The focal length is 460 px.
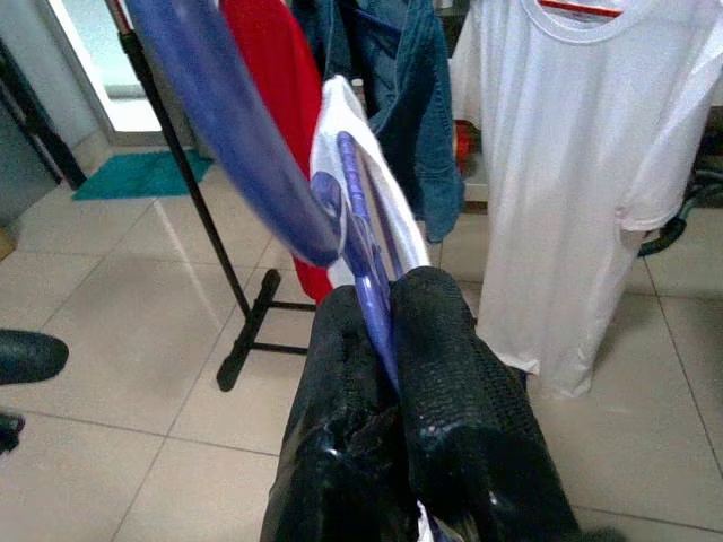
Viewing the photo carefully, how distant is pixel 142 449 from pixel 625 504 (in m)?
0.92

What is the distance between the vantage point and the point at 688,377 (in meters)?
1.04

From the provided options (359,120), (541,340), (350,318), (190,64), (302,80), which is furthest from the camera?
(541,340)

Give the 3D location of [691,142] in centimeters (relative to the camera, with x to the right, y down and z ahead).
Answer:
(36.2, -13.6, 50.1)

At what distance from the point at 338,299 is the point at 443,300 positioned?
0.02m

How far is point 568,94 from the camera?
0.58 meters

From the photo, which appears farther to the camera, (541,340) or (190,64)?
(541,340)

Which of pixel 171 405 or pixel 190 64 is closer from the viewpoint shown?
pixel 190 64

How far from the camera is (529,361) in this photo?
87.0 centimetres

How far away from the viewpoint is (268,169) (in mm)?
60

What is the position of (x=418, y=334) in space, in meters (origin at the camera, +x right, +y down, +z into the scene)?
(0.008, 0.010, 0.068)

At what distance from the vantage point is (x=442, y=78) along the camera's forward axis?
490mm

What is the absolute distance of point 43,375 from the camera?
156 millimetres

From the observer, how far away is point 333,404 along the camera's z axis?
6.1 centimetres

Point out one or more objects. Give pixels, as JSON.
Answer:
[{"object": "purple hanger", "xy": [244, 147]}]

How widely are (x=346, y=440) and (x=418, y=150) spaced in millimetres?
533

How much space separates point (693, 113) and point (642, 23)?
113 mm

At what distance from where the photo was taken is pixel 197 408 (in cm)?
93.5
